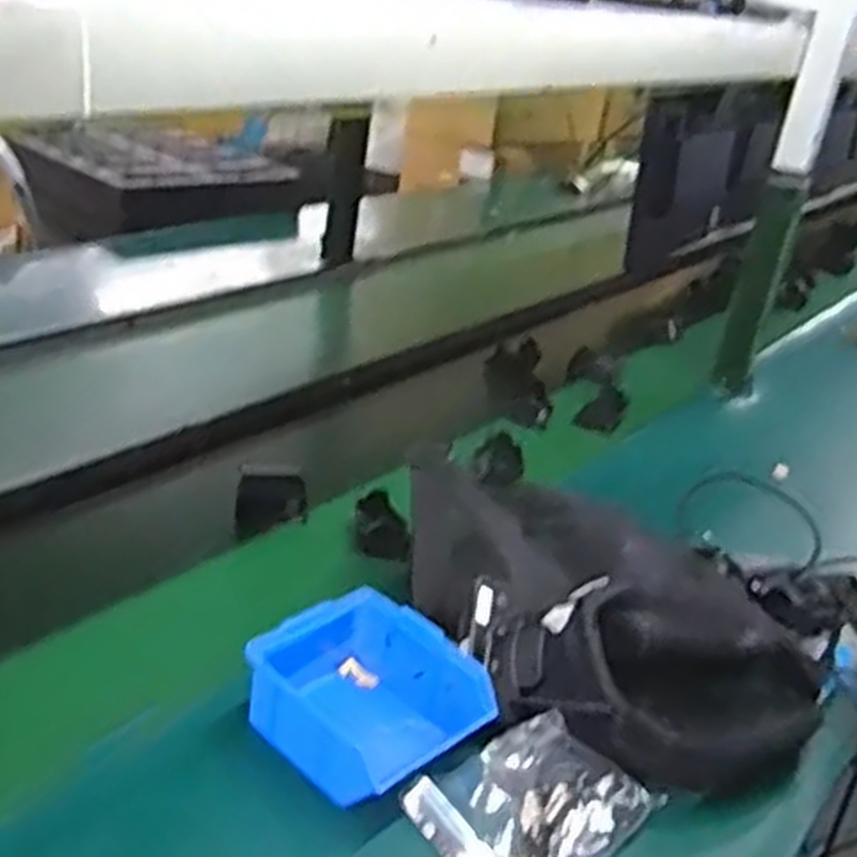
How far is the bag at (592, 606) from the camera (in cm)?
82.0
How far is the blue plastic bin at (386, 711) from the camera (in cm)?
73.0
